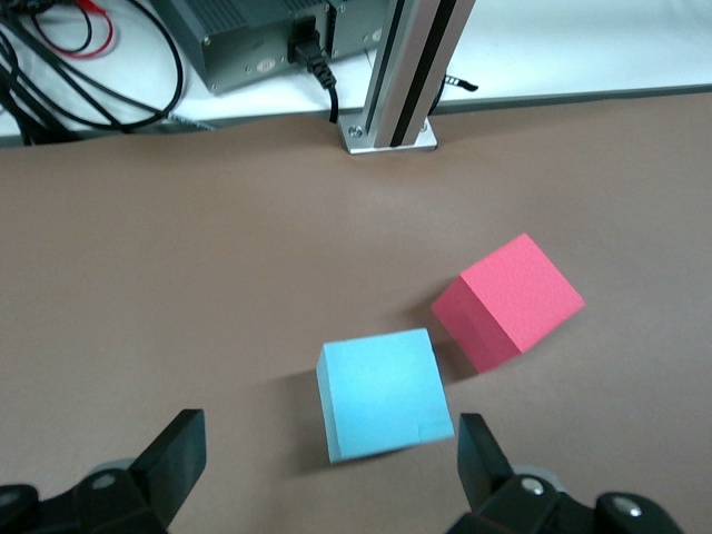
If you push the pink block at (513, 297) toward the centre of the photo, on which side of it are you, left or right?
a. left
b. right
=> b
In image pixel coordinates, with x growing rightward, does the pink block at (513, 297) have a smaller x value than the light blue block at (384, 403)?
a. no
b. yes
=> a
